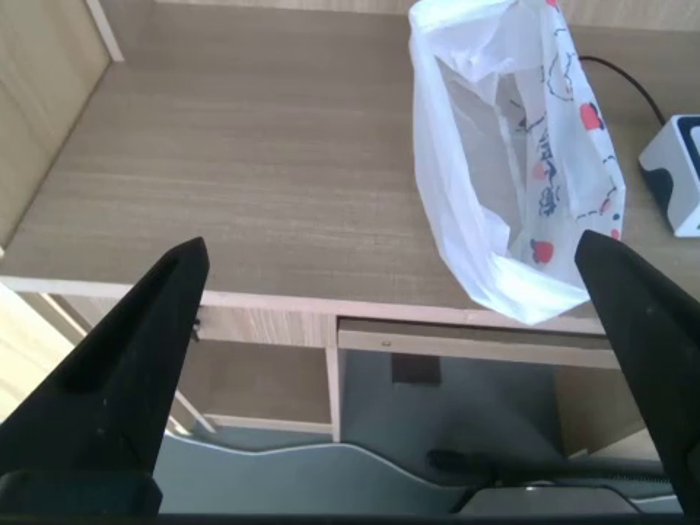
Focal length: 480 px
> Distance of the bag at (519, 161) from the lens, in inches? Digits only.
21
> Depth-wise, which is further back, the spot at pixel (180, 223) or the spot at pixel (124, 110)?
spot at pixel (124, 110)
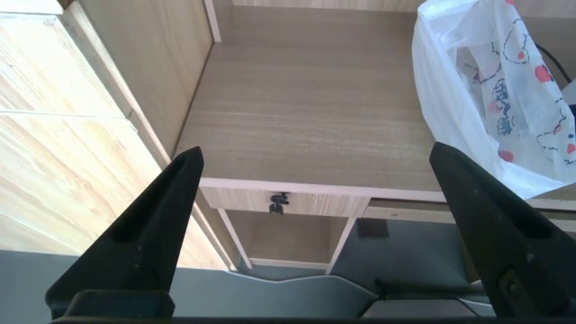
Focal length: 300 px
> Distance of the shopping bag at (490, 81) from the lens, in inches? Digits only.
20
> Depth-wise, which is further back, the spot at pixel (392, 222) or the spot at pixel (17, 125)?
spot at pixel (392, 222)
